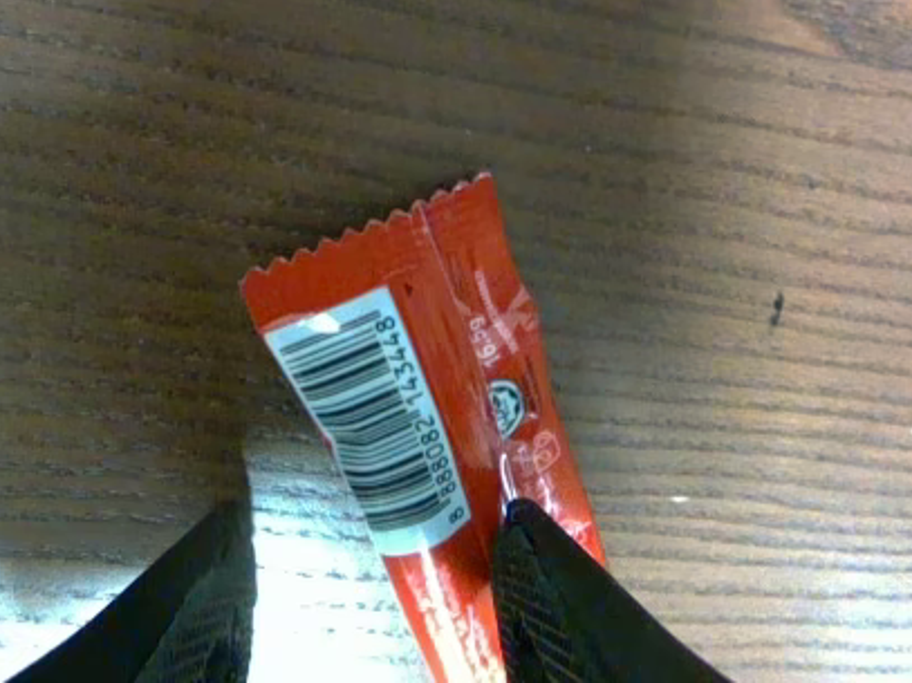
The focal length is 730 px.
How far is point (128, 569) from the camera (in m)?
0.09
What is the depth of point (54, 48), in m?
0.08
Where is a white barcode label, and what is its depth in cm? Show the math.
Pixel: (346, 357)
Opposite edges: (334, 447), (434, 402)
Span in pixels = sqrt((434 - 334)**2 + (447 - 402)**2) = 110 px
Physical span ~ 1.3 cm
Depth = focal length * physical span / span in pixels = 730 * 1.3 / 110 = 8.6 cm
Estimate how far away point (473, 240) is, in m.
0.09
